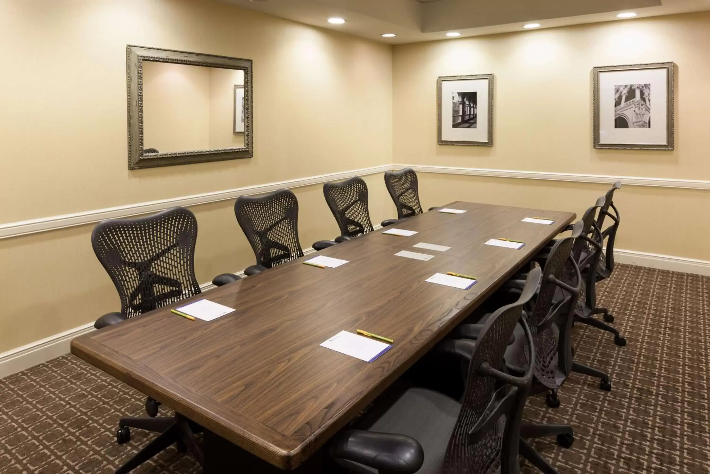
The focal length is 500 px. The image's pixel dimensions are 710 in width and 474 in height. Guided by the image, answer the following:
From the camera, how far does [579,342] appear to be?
3.31 m

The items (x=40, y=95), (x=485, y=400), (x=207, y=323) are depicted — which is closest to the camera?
(x=485, y=400)

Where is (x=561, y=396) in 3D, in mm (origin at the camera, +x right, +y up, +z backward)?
(1104, -852, -2666)

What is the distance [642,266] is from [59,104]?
5.06m

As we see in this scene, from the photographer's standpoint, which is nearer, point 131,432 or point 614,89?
point 131,432

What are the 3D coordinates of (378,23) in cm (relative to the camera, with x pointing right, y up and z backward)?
(22, 199, -466)

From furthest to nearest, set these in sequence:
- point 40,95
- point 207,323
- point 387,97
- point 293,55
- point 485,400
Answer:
point 387,97, point 293,55, point 40,95, point 207,323, point 485,400

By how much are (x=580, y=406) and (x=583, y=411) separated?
0.15 ft

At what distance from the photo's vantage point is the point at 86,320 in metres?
3.26

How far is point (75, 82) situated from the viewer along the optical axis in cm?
301

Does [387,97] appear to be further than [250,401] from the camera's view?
Yes

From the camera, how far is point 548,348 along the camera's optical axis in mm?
2051

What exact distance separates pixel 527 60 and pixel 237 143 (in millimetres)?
3135

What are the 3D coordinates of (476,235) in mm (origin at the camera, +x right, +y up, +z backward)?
(771, 8, -3160)

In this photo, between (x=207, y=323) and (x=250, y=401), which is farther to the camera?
(x=207, y=323)

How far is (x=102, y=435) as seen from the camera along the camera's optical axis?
2.34 m

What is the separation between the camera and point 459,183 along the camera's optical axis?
5824mm

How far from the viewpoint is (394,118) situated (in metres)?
6.20

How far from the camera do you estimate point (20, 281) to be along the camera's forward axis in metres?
2.90

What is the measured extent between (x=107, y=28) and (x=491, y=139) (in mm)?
3875

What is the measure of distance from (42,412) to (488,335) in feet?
8.00

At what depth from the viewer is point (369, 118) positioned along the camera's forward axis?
5777mm

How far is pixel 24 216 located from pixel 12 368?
89 cm
